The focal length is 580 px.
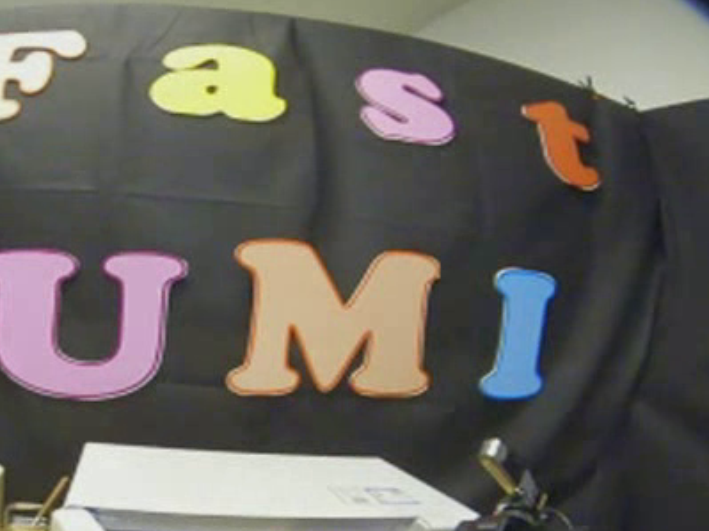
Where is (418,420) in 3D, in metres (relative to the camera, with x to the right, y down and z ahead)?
(0.125, 0.286, 0.972)

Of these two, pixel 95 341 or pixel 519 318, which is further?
pixel 519 318

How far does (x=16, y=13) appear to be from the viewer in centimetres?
77.9

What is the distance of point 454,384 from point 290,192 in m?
0.46

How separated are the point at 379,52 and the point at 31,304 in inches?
33.04

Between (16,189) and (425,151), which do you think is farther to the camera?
(425,151)

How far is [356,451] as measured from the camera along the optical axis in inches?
36.05

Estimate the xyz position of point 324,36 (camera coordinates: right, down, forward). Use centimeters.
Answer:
(-0.1, -48.0, 101.3)

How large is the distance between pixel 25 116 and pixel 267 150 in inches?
15.25

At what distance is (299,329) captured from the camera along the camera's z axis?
34.90 inches

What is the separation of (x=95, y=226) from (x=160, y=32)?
0.41 m

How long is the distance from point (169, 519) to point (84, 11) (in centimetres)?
90.0

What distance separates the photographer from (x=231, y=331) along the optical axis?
0.84m

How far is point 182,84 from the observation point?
33.92 inches

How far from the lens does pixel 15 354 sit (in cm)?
71.7

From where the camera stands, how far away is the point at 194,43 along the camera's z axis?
0.90 meters

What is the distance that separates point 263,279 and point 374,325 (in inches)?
8.23

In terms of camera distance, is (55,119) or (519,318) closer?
(55,119)

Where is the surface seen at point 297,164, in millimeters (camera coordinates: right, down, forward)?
(-83, -186, 939)

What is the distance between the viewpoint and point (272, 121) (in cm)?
93.2

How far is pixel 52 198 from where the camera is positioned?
75.6cm
